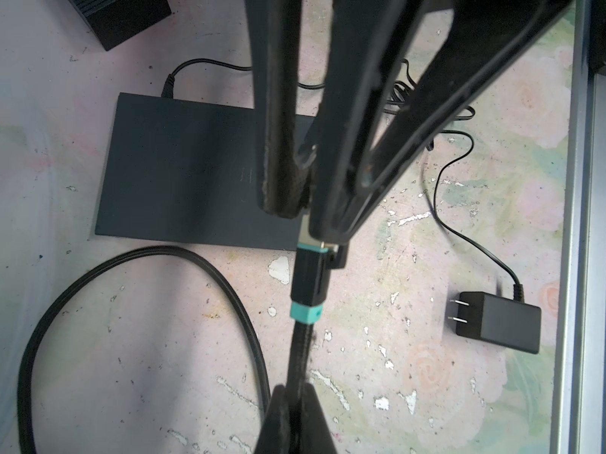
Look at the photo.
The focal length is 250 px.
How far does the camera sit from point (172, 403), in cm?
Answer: It's roughly 17.2 cm from the lens.
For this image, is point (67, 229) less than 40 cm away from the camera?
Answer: Yes.
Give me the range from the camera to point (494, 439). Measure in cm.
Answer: Somewhere near 20.0 cm.
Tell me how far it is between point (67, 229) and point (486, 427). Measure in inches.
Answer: Approximately 14.3 in.
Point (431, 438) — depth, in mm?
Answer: Roughly 193 mm from the viewpoint.
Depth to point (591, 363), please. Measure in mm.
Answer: 225 mm or so.
